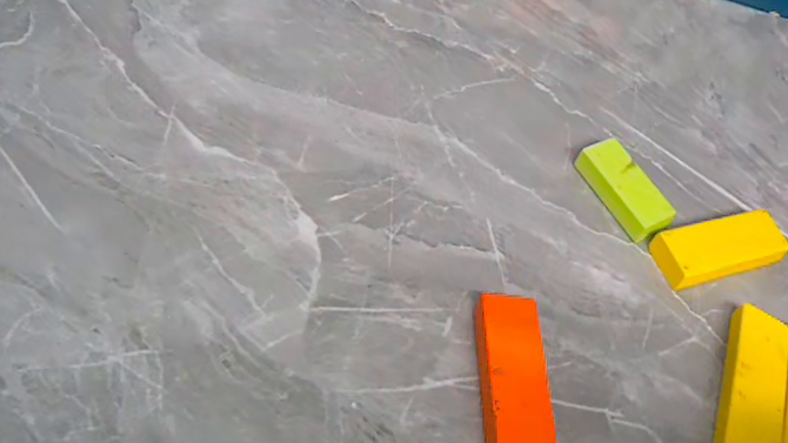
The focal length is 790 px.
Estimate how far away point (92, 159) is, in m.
0.371
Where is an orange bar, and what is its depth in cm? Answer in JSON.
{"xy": [509, 351], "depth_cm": 36.6}
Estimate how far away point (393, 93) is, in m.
0.469
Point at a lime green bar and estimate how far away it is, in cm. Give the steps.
Position in the image: (620, 181)
Edge pixels: (588, 147), (659, 231)
Size in pixels = √((659 − 588)² + (231 − 147)²) = 110 px
Actual size ≈ 6.3 cm
Distance = focal length × actual size ÷ size in pixels = 790 × 6.3 ÷ 110 = 45.2 cm
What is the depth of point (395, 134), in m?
0.448
